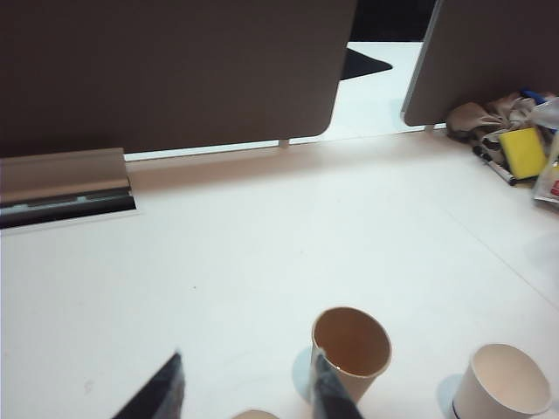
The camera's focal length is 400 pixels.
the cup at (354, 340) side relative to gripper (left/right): right
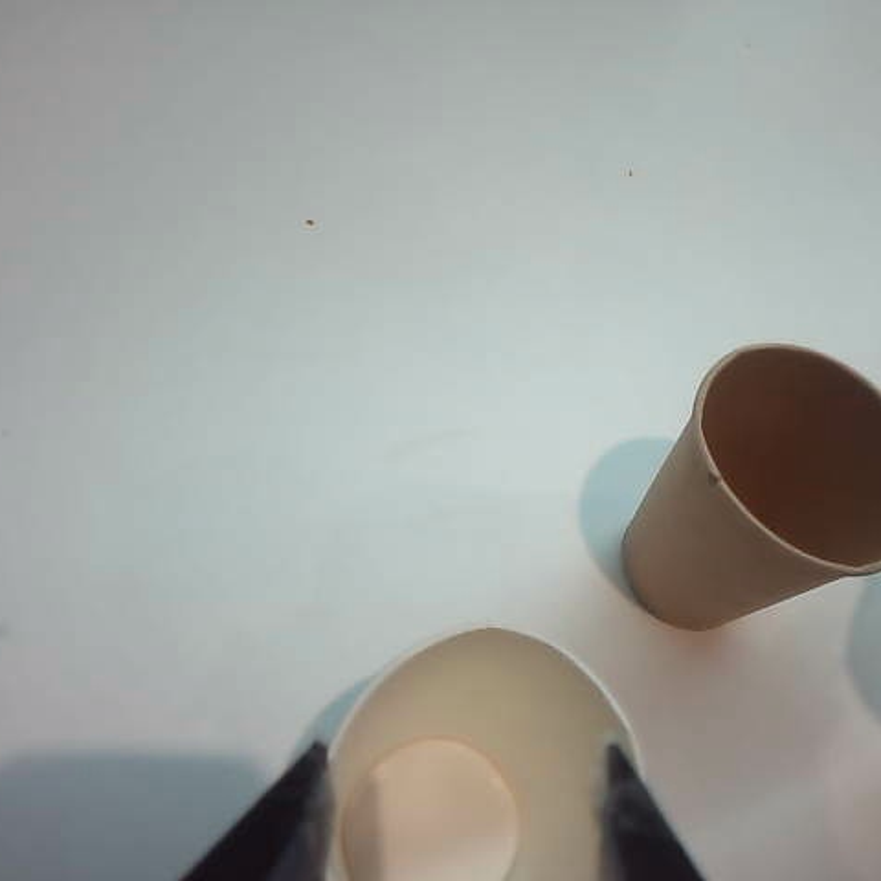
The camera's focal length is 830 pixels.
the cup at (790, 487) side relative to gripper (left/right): right
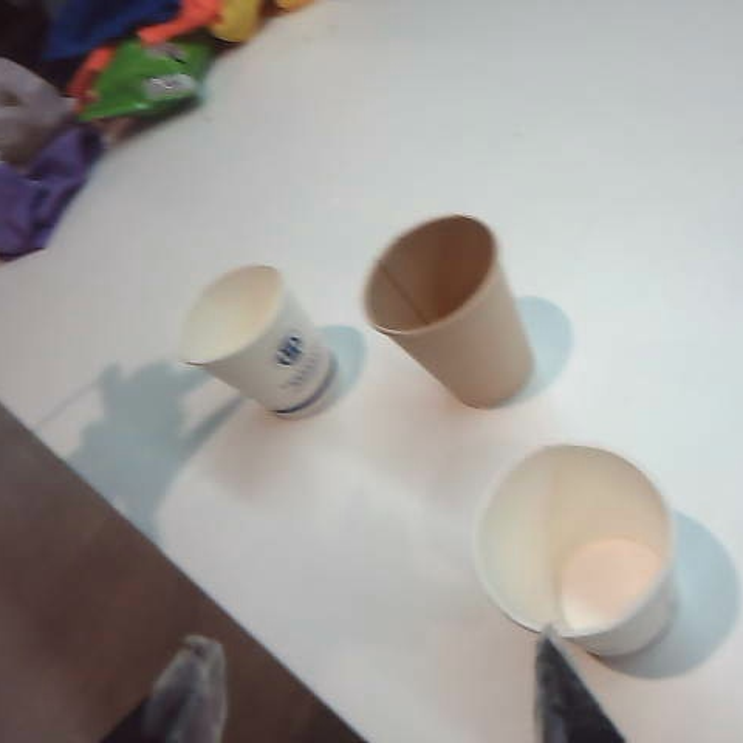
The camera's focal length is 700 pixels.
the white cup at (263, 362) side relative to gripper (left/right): left
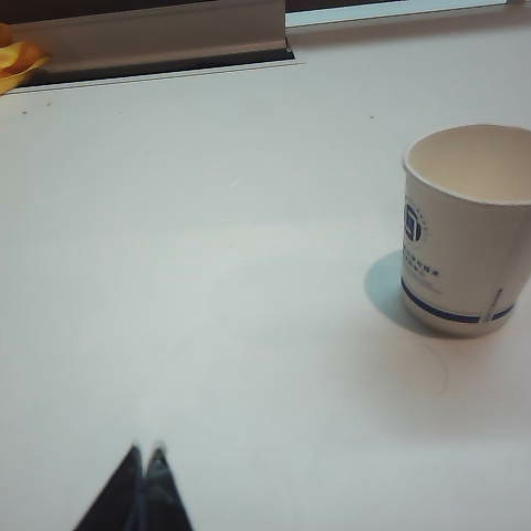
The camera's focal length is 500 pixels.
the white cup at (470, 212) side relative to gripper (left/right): right
